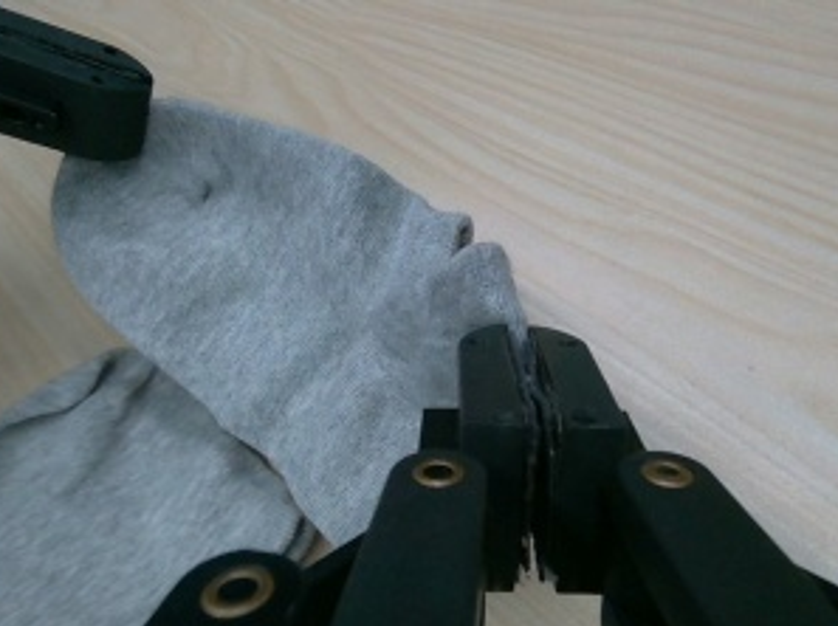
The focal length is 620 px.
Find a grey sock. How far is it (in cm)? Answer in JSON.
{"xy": [280, 274], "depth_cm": 16.3}
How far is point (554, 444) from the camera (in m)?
0.07
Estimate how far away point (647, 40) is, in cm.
24.6
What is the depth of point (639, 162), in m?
0.21
